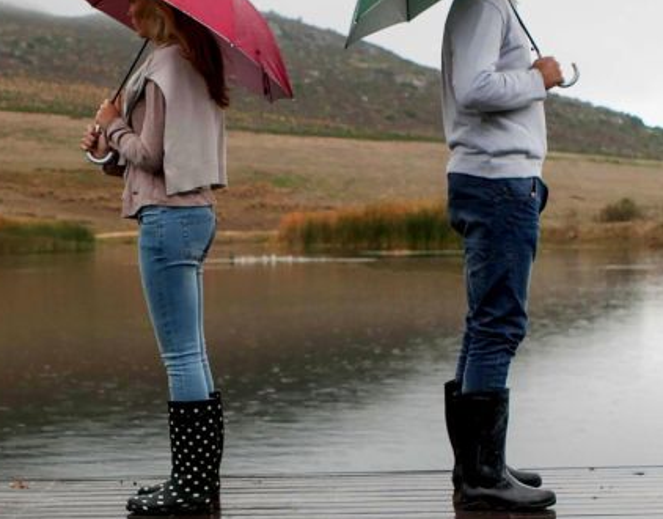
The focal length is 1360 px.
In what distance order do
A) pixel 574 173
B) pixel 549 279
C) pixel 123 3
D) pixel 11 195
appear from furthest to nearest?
pixel 574 173 > pixel 11 195 > pixel 549 279 > pixel 123 3

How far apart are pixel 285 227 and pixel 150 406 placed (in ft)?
73.1

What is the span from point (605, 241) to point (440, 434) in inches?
1023

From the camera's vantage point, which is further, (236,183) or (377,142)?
(377,142)

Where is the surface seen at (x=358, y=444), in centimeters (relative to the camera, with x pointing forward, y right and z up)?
(795, 16, -108)

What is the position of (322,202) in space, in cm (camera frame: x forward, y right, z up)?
(4647, -28, 195)

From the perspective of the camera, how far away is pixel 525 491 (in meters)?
4.25

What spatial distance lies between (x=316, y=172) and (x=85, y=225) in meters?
18.8

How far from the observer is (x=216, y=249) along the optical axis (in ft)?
97.4

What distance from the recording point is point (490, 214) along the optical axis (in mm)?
3929

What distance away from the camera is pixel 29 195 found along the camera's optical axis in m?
46.6

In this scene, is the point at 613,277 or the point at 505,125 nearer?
the point at 505,125

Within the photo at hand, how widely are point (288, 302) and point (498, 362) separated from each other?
12426 millimetres

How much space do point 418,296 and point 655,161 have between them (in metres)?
63.3

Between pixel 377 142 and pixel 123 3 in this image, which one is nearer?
pixel 123 3

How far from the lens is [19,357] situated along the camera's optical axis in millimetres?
11611

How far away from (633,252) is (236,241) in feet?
32.8

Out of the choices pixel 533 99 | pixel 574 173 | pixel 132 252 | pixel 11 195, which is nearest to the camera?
pixel 533 99

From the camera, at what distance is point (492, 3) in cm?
390

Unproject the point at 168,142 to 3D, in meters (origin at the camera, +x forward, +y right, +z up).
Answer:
(3.99, -0.47, 0.34)

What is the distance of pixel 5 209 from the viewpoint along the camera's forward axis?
42807 millimetres

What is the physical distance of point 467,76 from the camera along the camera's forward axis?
12.7ft

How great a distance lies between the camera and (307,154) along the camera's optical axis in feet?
195
